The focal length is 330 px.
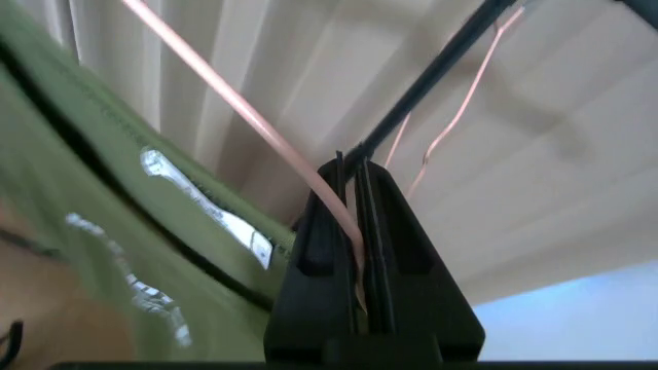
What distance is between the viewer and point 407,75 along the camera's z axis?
602 millimetres

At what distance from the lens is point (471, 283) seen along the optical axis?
107.6 cm

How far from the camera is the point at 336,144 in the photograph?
0.784 m

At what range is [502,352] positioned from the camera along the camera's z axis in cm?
108.4

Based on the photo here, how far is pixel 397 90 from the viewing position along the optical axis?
2.072ft

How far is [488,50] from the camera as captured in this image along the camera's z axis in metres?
0.533

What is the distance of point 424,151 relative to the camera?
753 millimetres

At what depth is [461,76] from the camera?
59.1 centimetres

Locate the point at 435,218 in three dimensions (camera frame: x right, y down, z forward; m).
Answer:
(0.300, 0.091, 0.920)

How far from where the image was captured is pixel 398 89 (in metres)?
0.629
